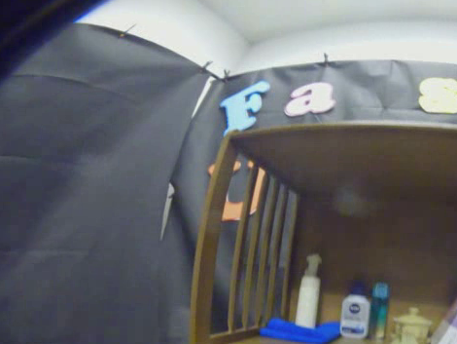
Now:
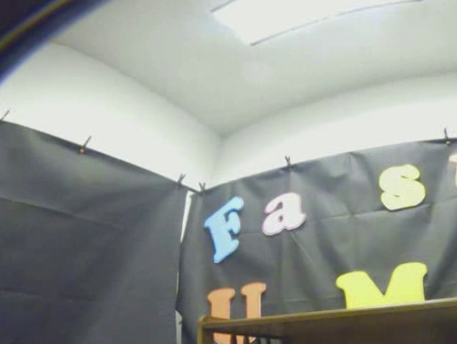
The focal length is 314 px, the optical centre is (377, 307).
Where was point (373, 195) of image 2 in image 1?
[411, 96]
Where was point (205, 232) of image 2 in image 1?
[220, 110]
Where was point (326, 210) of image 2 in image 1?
[358, 101]
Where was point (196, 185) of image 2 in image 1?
[221, 72]
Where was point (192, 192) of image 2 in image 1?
[213, 78]
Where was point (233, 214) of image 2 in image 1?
[256, 96]
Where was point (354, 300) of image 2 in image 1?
hidden
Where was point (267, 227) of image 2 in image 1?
[291, 109]
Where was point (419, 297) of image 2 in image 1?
hidden
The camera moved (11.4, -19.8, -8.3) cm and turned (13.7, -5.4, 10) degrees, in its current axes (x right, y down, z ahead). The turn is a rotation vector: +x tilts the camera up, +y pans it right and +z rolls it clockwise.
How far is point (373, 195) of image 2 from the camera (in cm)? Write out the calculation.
Same point in image 1: (411, 96)
Lens distortion: too large to triangulate
Depth by eye: about 130.6 cm
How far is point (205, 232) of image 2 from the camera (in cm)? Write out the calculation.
Same point in image 1: (220, 110)
Lens distortion: too large to triangulate
Depth by eye: about 144.6 cm
